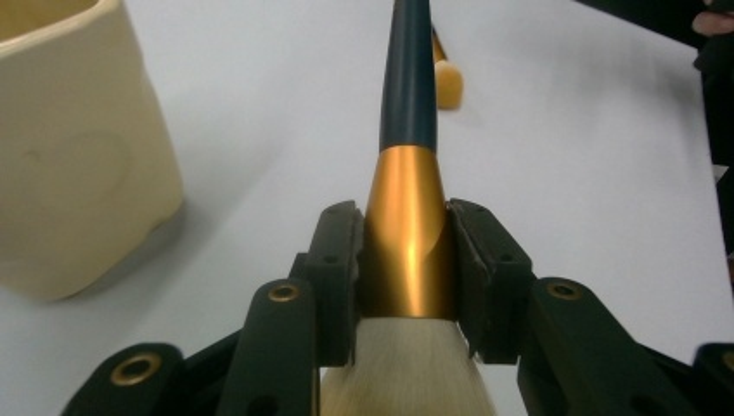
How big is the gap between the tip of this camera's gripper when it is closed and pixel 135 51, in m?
0.109

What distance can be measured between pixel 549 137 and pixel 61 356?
327mm

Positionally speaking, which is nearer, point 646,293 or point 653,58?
point 646,293

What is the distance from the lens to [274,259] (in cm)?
19.4

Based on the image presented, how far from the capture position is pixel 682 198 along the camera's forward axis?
0.934ft

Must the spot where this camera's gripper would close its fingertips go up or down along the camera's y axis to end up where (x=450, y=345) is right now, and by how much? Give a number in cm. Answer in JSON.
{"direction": "down", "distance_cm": 2.1}

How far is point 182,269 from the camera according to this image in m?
0.181

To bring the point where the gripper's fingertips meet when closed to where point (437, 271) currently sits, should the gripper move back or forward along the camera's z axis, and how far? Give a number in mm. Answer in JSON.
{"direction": "back", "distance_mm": 28}

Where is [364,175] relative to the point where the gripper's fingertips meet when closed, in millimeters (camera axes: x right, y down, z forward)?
(-12, -28, 124)

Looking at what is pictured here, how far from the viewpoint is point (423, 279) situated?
0.275ft

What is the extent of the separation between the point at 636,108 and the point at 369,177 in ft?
0.928

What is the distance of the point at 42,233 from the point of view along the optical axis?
0.130 m

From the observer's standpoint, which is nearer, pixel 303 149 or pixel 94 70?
pixel 94 70

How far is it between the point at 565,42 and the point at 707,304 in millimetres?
289

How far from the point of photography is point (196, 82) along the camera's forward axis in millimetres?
258

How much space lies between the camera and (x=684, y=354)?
0.206m

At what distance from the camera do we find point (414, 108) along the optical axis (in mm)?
94

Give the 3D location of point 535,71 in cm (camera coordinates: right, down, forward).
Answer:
(15.8, -12.8, 35.1)

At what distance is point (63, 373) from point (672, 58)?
59.4 cm

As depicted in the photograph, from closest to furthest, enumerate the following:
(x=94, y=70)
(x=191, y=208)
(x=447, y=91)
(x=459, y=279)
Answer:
(x=459, y=279)
(x=94, y=70)
(x=191, y=208)
(x=447, y=91)

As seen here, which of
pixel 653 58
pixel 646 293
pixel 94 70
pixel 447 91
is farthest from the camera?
pixel 653 58

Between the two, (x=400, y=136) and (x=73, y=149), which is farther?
(x=73, y=149)

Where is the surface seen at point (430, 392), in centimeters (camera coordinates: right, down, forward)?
(1.2, 3.4, 6.9)

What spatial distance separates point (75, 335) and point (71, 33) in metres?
0.121

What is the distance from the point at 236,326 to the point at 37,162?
98 mm

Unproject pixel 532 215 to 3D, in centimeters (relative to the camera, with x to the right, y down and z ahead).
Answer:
(10.8, 0.5, 24.5)

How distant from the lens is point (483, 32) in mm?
378
